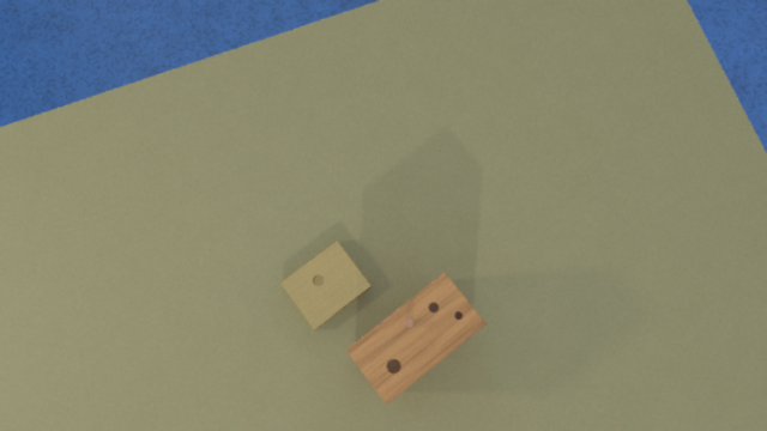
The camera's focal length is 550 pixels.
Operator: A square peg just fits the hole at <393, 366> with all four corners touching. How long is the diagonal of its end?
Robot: About 0.010 metres
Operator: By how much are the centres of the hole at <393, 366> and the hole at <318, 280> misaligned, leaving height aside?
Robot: About 0.091 metres
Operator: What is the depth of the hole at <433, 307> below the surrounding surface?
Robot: About 0.008 metres
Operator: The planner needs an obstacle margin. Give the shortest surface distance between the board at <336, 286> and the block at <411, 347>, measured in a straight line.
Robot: About 0.030 metres
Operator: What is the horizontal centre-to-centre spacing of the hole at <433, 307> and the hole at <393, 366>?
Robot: About 0.050 metres
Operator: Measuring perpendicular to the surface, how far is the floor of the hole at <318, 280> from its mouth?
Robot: About 0.005 metres
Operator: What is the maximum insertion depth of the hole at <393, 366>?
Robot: About 0.009 metres
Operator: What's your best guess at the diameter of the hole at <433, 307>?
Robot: About 0.007 metres
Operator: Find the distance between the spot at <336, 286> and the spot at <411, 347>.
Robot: About 0.102 metres
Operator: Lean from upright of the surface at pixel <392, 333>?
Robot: About 90°
